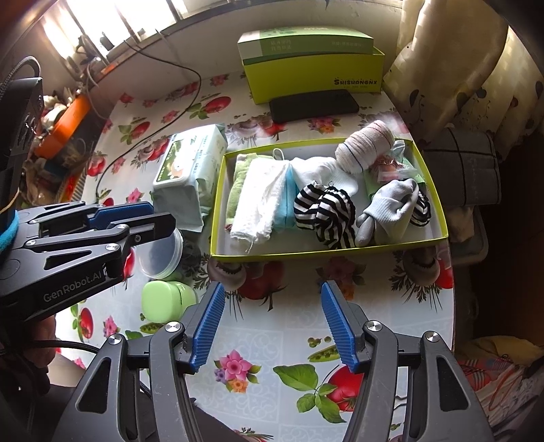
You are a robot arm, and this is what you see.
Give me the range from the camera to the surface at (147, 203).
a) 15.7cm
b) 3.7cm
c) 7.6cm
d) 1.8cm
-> a)
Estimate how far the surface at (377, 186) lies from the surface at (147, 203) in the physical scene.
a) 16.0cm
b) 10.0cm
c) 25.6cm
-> c)
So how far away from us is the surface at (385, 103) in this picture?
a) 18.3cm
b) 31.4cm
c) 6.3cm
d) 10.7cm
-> b)
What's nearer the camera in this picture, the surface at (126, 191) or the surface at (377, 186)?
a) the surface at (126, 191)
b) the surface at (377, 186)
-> b)
